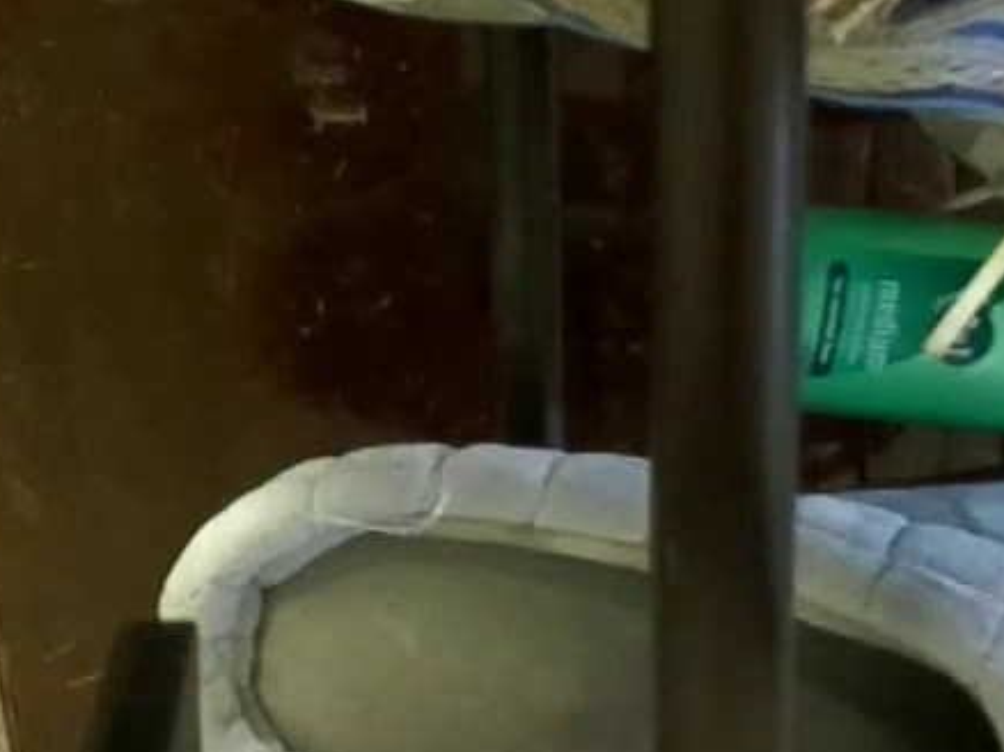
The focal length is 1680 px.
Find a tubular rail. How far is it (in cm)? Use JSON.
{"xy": [730, 207], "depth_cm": 15.4}
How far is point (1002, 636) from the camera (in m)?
0.265
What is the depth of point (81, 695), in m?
0.513
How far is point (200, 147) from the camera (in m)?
0.465
